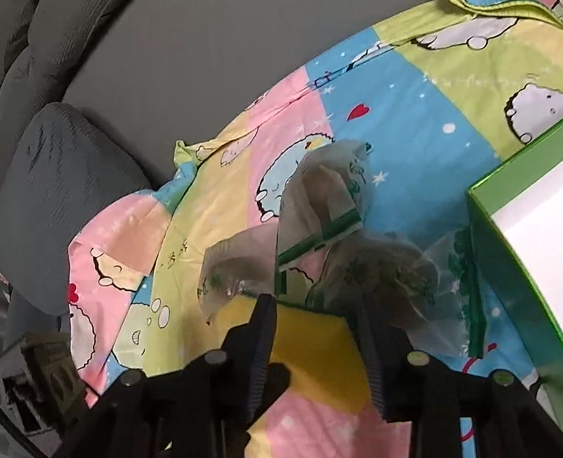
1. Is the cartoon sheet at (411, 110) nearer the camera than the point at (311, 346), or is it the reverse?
the point at (311, 346)
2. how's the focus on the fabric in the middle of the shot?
fairly clear, slightly soft
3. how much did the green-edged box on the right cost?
Can't tell its price from a photo.
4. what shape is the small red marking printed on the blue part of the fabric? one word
heart
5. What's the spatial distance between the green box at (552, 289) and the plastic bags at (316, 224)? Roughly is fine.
15 centimeters
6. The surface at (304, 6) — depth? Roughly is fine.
34 centimeters
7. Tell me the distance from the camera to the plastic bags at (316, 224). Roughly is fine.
17 centimeters
